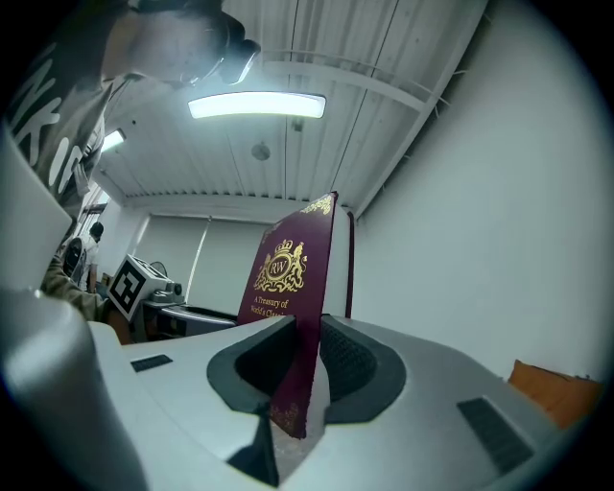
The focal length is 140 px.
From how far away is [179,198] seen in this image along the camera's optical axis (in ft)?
7.540

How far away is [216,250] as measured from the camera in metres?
2.263

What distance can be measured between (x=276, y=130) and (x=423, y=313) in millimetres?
2418

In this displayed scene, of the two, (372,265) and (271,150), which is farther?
(372,265)

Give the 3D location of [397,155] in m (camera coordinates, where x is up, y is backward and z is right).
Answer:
(1.022, -1.349, 1.026)

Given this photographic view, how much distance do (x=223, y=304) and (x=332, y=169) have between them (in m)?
2.592

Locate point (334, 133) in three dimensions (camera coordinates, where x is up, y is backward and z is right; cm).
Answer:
(127.1, -140.3, 30.1)

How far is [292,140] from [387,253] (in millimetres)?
1843

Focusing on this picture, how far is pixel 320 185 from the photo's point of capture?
216.6 centimetres

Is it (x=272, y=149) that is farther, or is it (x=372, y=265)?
(x=372, y=265)

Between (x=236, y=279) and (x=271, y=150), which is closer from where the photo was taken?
(x=271, y=150)

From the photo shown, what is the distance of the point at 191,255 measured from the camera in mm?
2158

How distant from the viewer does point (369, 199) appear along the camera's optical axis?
207.6 centimetres

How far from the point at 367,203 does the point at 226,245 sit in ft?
8.049

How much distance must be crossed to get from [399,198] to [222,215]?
2.801m

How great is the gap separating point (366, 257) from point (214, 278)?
2502mm

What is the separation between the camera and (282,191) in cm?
231.0

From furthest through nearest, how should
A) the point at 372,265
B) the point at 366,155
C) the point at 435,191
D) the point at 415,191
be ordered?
the point at 372,265 > the point at 366,155 > the point at 415,191 > the point at 435,191

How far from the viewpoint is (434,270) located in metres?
1.021

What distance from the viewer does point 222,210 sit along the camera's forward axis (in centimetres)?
237.9

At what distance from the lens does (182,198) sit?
7.553ft

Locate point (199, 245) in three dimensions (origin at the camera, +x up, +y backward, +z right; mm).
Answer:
(-18, -2244, -1951)

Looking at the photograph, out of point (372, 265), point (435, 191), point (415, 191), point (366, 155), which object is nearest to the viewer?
point (435, 191)
